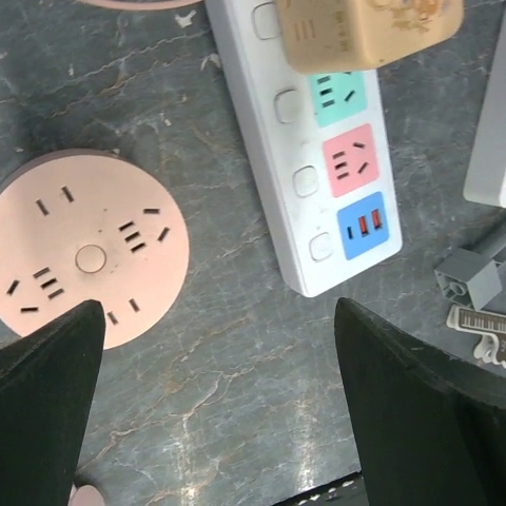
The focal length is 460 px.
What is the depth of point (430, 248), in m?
0.348
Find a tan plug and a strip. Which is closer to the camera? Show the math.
Tan plug: pixel (365, 25), depth ≈ 17.3 cm
Strip: pixel (259, 138), depth ≈ 23.9 cm
Compare the depths: 17.3 < 23.9
Closer: tan plug
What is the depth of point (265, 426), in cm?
33.7
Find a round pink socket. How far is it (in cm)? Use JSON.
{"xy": [82, 248], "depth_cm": 21.8}
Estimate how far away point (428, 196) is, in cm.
33.2
